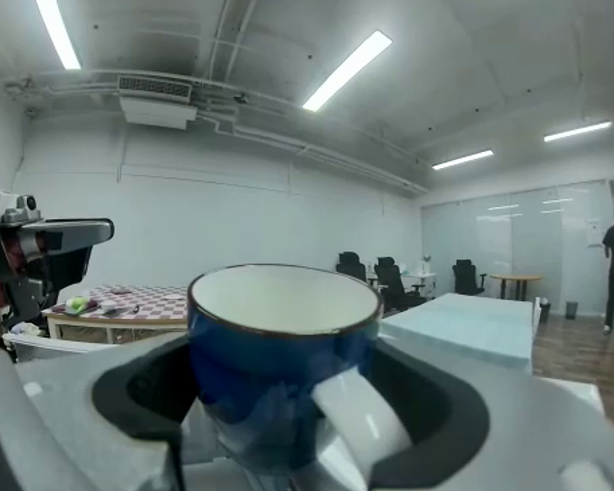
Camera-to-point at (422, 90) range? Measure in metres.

2.76 metres.

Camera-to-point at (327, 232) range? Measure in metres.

3.99 metres.

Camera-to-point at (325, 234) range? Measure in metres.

3.96 metres.

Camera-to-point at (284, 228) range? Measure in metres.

3.53 metres.

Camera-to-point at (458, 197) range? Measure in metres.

4.50 metres.

